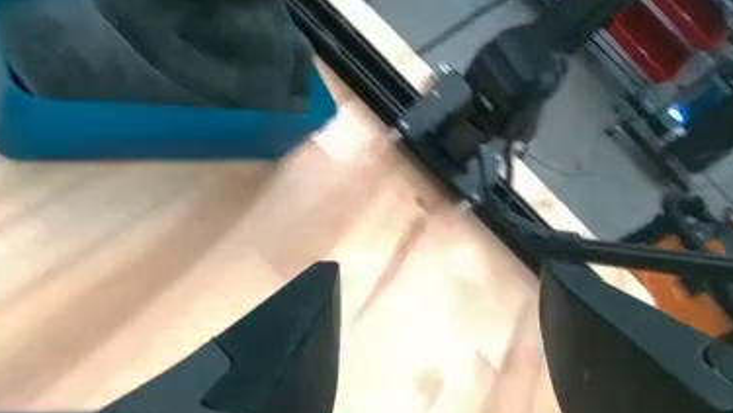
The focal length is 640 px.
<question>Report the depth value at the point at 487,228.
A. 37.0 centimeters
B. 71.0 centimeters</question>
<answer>B</answer>
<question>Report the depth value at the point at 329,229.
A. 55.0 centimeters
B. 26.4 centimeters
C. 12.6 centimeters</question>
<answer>A</answer>
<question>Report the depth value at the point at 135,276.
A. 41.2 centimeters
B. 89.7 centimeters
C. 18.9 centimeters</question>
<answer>A</answer>
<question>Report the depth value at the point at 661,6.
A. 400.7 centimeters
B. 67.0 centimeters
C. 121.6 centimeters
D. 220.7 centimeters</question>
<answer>A</answer>
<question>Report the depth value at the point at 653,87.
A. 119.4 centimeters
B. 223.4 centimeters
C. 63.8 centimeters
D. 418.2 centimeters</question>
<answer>D</answer>
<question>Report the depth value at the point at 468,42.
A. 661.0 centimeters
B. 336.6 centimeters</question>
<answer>B</answer>
